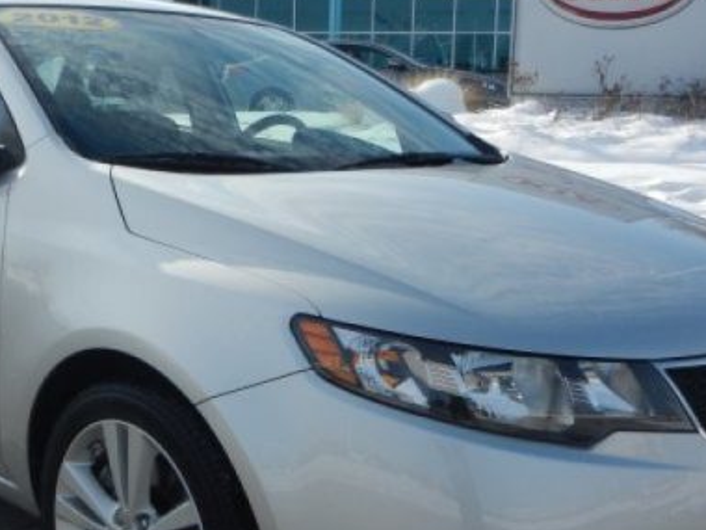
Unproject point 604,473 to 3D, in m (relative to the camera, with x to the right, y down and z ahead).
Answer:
(0.45, 0.38, 2.06)

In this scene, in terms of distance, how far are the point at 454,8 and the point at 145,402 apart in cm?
3243

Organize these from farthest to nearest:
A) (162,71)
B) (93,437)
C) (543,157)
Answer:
(543,157), (162,71), (93,437)

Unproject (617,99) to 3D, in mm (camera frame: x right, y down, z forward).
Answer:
(3623, -2278, 15779)

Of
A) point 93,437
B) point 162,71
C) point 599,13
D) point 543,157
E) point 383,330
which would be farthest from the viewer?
point 599,13

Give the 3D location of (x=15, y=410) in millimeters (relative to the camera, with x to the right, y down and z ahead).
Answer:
(-833, 358, 2684)

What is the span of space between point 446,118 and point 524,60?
1260 centimetres

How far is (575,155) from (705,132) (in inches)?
73.5

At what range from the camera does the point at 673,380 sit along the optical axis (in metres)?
2.19

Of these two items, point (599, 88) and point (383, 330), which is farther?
point (599, 88)

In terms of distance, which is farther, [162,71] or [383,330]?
[162,71]

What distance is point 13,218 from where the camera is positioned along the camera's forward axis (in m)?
2.70

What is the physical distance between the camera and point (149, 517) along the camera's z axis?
2418mm

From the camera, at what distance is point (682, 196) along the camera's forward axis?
851 centimetres

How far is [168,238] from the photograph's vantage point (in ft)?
7.91

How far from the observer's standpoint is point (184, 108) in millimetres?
3105

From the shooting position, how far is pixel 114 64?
10.4 ft

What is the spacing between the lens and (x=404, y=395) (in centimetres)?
208

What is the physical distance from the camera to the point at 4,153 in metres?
2.79

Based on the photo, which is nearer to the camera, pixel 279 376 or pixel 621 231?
pixel 279 376

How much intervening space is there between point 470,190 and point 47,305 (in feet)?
3.69

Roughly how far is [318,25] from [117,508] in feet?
107

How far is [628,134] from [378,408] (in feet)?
35.9
